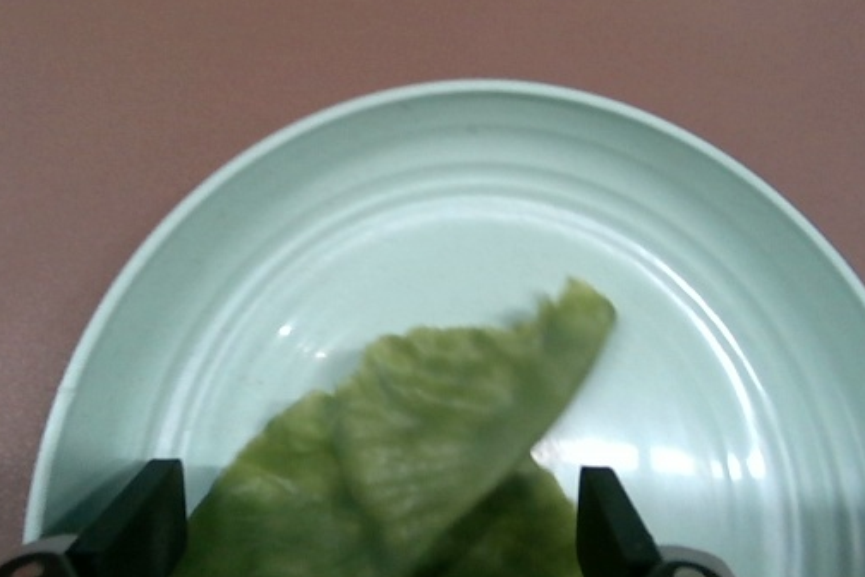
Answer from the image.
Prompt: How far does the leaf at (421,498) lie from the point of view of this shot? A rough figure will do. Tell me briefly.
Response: The depth at the leaf at (421,498) is 15cm.

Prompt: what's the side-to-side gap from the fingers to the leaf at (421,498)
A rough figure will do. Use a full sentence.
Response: The left/right gap between the gripper fingers and the leaf at (421,498) measures 1cm to the right.

